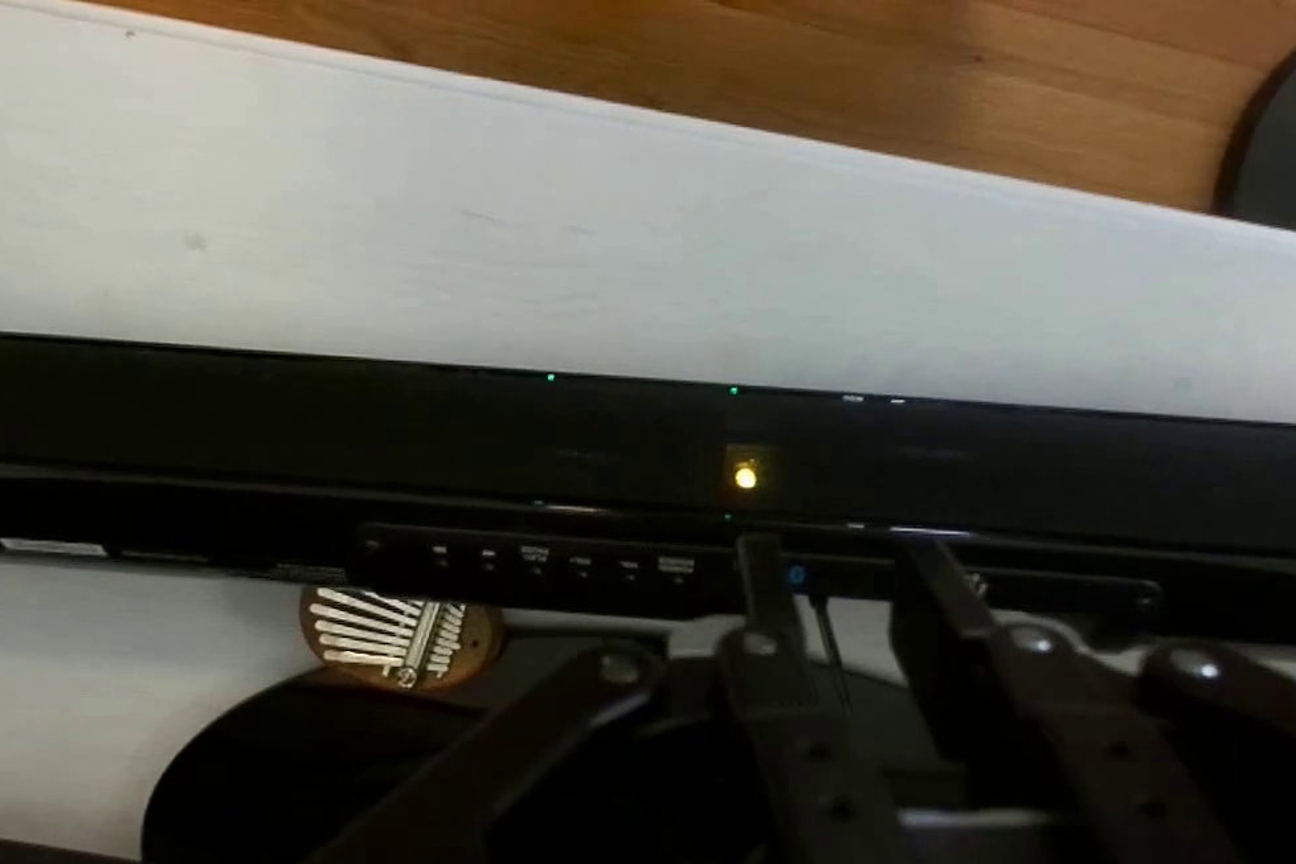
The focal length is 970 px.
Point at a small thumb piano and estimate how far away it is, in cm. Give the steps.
Position in the image: (399, 639)
Opposite edges: (300, 628), (495, 655)
Size in pixels = √((495 − 300)² + (655 − 628)²) = 197 px
Actual size ≈ 6.8 cm
Distance = focal length × actual size ÷ size in pixels = 970 × 6.8 ÷ 197 = 33.5 cm
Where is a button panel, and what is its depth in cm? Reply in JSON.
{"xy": [556, 561], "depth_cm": 26.5}
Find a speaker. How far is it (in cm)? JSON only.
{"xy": [319, 413], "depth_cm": 28.6}
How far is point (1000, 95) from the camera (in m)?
0.90
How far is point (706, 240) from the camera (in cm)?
33.1
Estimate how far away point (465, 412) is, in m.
0.29
